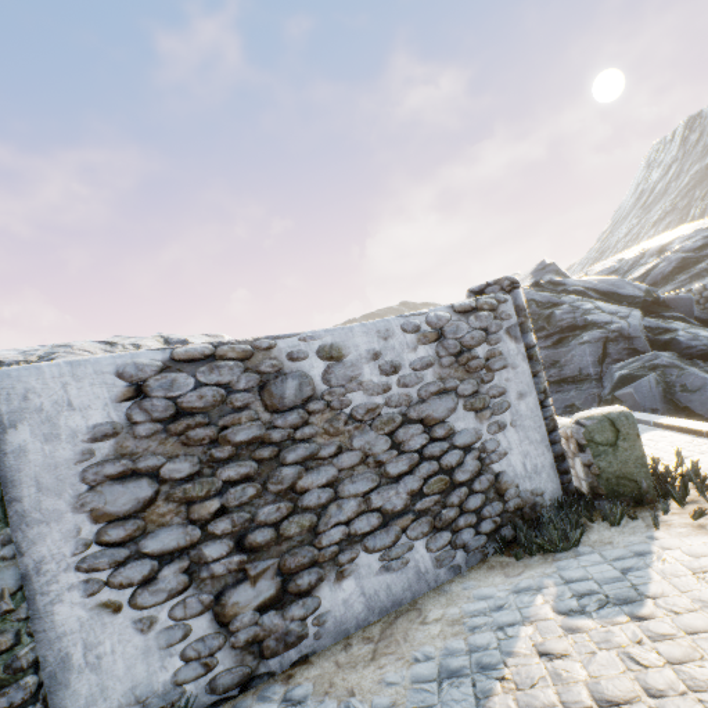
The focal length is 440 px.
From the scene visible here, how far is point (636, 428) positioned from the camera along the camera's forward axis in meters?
5.30

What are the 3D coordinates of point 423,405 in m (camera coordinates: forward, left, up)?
(4.93, -0.79, -0.59)

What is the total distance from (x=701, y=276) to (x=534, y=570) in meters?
21.5

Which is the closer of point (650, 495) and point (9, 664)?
point (9, 664)

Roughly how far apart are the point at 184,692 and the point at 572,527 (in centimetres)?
419

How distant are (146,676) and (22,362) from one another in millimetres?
11583

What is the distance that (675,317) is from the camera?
46.0 feet

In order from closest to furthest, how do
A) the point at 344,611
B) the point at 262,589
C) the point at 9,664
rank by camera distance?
the point at 9,664
the point at 262,589
the point at 344,611

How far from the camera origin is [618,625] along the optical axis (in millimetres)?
3187

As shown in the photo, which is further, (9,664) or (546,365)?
(546,365)

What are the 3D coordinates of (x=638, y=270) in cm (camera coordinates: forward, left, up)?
(2280, -1484, 426)

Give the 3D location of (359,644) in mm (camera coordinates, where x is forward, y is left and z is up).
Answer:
(3849, -55, -2616)

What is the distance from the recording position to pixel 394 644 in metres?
3.71

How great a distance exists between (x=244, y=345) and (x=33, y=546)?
219 cm

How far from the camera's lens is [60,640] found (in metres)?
3.18

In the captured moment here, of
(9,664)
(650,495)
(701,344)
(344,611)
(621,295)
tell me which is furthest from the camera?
(621,295)

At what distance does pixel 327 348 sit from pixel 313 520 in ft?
5.53

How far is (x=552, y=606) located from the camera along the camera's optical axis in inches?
144

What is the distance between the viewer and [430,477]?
4782 mm

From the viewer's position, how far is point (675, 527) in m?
4.47

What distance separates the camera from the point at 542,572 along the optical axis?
426 centimetres

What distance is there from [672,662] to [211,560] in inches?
135
